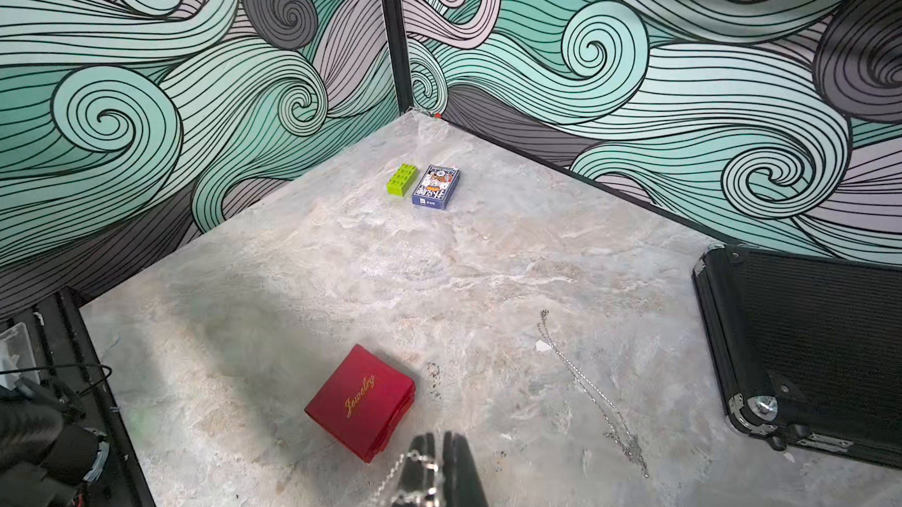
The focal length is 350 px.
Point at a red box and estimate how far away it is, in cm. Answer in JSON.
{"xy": [364, 398], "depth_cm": 37.6}
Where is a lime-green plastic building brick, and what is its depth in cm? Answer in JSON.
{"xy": [403, 177], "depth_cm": 65.3}
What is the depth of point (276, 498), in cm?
35.2
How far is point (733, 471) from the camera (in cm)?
34.7
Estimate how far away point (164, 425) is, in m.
0.40
